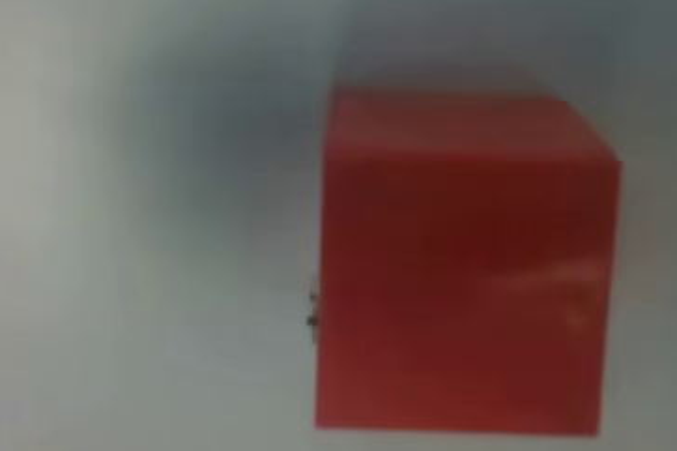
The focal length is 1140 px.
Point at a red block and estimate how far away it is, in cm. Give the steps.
Pixel: (468, 244)
Edge pixels: (323, 257), (611, 268)
Apparent size = sqrt((611 - 323)^2 + (268 - 257)^2) = 288 px
Actual size: about 3.9 cm
Distance from the camera = focal length * actual size / apparent size = 1140 * 3.9 / 288 = 15.4 cm
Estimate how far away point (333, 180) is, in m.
0.15
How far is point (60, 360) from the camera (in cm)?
19.5
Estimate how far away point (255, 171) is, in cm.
19.1
